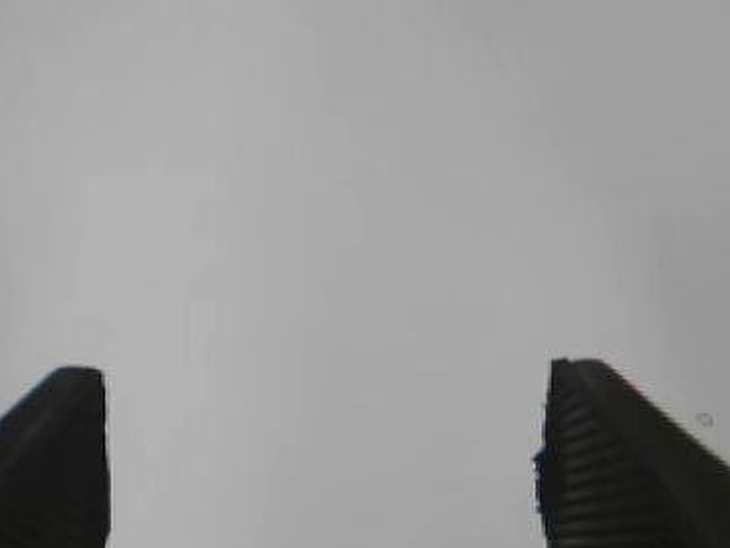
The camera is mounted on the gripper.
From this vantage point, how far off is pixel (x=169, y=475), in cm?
35.4 centimetres.
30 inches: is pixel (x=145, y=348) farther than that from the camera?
Nope.
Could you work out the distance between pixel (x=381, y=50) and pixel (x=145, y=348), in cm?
20.1 centimetres.
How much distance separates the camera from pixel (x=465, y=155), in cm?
45.3 centimetres.
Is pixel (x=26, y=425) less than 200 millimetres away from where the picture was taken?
Yep.
